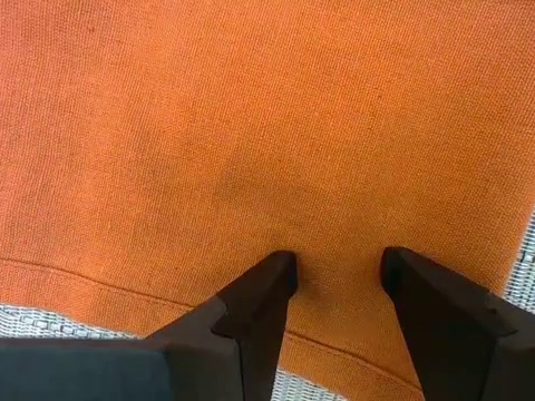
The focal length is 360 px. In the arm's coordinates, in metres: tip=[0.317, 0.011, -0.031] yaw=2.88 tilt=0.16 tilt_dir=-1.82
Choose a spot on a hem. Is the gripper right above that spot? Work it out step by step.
Hem: pixel (116, 283)
Going straight down, the gripper lands at: (341, 266)
Offset right in the image ≈ -0.073 m
Offset up in the image ≈ -0.008 m
Image right, in the arm's axes = (cos(yaw), sin(yaw)) = (cos(2.88), sin(2.88)) = (-0.966, 0.259)
Image up, in the arm's axes = (-sin(yaw), cos(yaw)) = (-0.259, -0.966)
Move = offset right × image right + offset up × image up = -0.073 × (-0.966, 0.259) + (-0.008) × (-0.259, -0.966) = (0.073, -0.011) m
New position = tip + move = (0.317, 0.011) + (0.073, -0.011) = (0.390, 0.000) m
Length of the move = √(0.073² + (-0.011)²) = 0.074 m
Lined up (within 0.02 m)? 0.074 ≥ 0.02, so no
